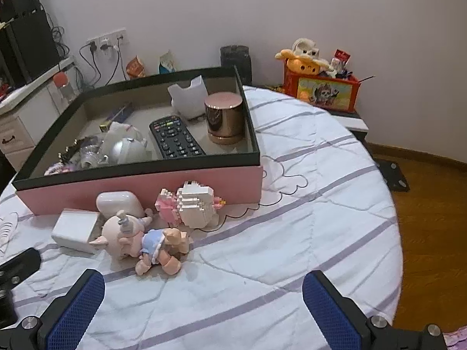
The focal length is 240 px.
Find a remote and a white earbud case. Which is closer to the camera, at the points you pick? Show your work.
Remote: pixel (176, 138), depth: about 27.5 cm
White earbud case: pixel (119, 203), depth: about 20.3 cm
Depths: 20.3 < 27.5
Closer to the camera: white earbud case
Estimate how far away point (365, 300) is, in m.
0.15
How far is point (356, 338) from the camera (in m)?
0.06
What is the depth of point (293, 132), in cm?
28.6
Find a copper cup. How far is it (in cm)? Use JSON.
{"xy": [225, 117], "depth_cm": 25.6}
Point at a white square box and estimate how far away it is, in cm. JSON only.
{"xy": [75, 227], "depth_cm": 20.8}
